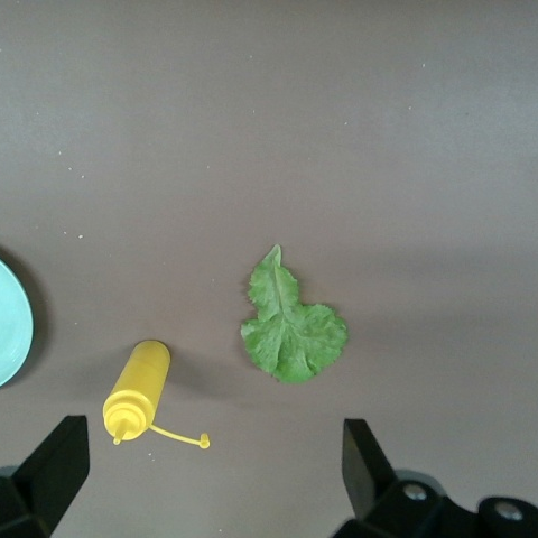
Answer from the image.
### If this photo were flipped top-to-bottom, would the green lettuce leaf appear to the right or left of the yellow squeeze bottle at 131,402?
right

### A robot computes the horizontal offset from the green lettuce leaf to the yellow squeeze bottle at 131,402 in image pixels, with x increasing rightward. Is that offset negative or positive?
negative

